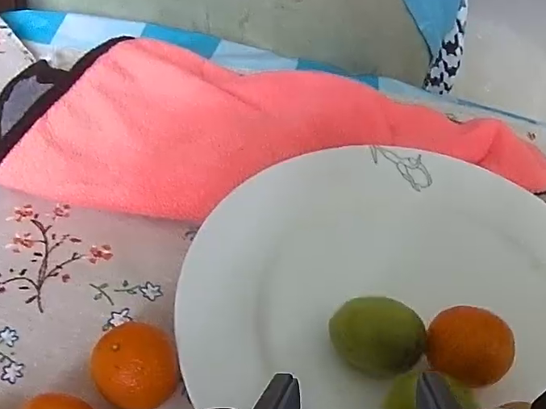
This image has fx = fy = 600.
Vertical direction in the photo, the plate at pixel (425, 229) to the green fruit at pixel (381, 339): down.
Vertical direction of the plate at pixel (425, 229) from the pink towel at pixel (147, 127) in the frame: down
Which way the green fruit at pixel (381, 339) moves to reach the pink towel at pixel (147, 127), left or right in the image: left.
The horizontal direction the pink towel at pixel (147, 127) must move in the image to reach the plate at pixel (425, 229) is right.
